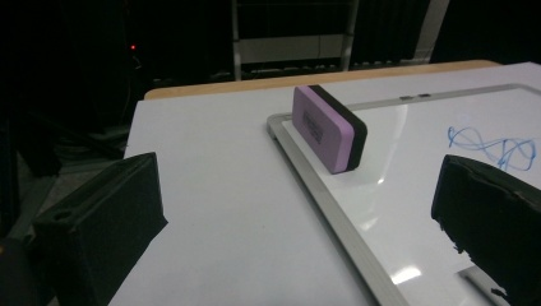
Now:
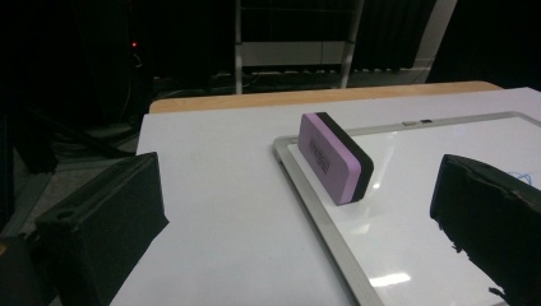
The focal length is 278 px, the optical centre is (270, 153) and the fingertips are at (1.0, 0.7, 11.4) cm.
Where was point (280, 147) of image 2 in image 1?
[274, 123]
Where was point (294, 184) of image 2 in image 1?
[288, 158]
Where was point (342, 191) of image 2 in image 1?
[336, 158]
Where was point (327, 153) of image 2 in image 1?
[319, 122]
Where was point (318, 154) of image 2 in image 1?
[311, 125]
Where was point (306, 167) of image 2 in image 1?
[301, 141]
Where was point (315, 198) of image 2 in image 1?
[310, 169]
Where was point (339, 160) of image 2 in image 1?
[332, 125]
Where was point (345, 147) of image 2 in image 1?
[337, 113]
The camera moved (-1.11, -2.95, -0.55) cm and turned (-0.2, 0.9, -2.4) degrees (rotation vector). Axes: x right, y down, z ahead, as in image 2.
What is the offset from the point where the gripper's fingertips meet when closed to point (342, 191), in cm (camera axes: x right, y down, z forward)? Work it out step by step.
In image 1: (336, 158)
Lens distortion: small
Without the rotation = (336, 158) rotated by (0.2, -0.9, 2.4) degrees = (331, 160)
Parallax in y = 160 - 191 = -31 px
Pixels from centre = 160 - 153 = 7 px
Depth = (focal length * move down - pixels from centre * move ahead) / parallax = (278 * (-2.95) - 7 * (-0.55)) / (-31) = (-820.1 - (-3.85)) / (-31) = -816.25 / (-31) = 26.3 cm
Right of the camera = (x - centre x) * depth / focal length = (342 - 270) * 26.3 / 278 = 6.8 cm
Down from the camera = (y - centre y) * depth / focal length = (191 - 153) * 26.3 / 278 = 3.6 cm
Offset = (right, down, depth) - fingertips = (6.8, 3.6, 26.3) - (1.0, 0.7, 11.4) = (5.8, 2.9, 14.9) cm
Between the fingers? no
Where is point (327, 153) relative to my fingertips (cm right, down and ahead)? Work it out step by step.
In image 1: (319, 122)
Lens distortion: small
Without the rotation = (319, 122) rotated by (0.2, -0.9, 2.4) degrees = (316, 123)
Parallax in y = 123 - 153 = -30 px
Pixels from centre = 123 - 153 = -30 px
Depth = (focal length * move down - pixels from centre * move ahead) / parallax = (278 * (-2.95) - (-30) * (-0.55)) / (-30) = (-820.1 - 16.5) / (-30) = -836.6 / (-30) = 27.9 cm
Right of the camera = (x - centre x) * depth / focal length = (327 - 270) * 27.9 / 278 = 5.7 cm
Down from the camera = (y - centre y) * depth / focal length = (153 - 153) * 27.9 / 278 = 0.0 cm
Offset = (right, down, depth) - fingertips = (5.7, 0.0, 27.9) - (1.0, 0.7, 11.4) = (4.7, -0.7, 16.5) cm
Between the fingers? no
